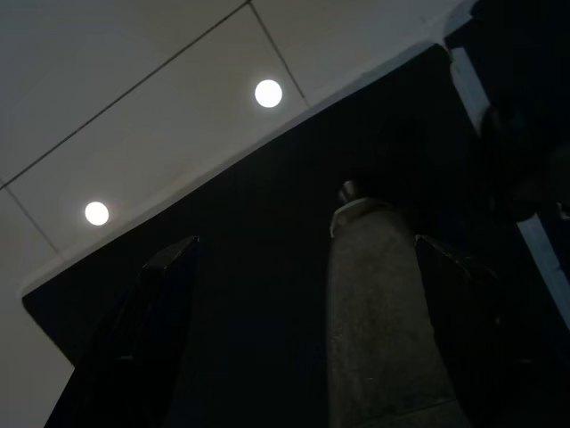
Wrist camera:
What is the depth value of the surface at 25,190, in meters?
The z-distance from the camera to the surface at 25,190 is 0.719 m.
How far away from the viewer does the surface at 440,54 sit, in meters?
The estimated depth of the surface at 440,54 from the camera is 0.548 m.
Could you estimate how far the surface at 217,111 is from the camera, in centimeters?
The surface at 217,111 lies at roughly 61.8 cm from the camera.
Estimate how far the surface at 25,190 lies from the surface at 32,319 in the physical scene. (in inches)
Measured point to point, the surface at 32,319 and the surface at 25,190 are 12.0 in apart.
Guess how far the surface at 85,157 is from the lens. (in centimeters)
From where the picture was taken, the surface at 85,157 is about 67.9 cm away.
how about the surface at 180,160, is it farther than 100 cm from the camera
No.
